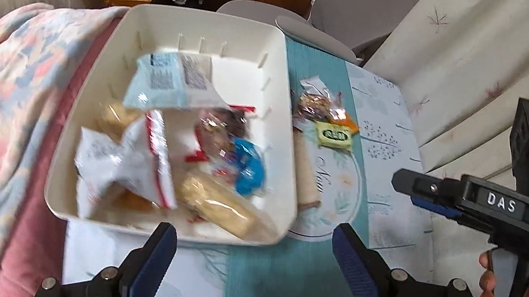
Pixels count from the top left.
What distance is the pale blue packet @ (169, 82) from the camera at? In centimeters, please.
26.4 centimeters
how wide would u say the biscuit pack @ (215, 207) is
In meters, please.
0.037 meters
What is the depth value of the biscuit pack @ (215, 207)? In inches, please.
8.2 inches
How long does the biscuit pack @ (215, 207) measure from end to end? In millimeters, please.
88 millimeters
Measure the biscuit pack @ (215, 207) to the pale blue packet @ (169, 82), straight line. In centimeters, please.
16.5 centimeters
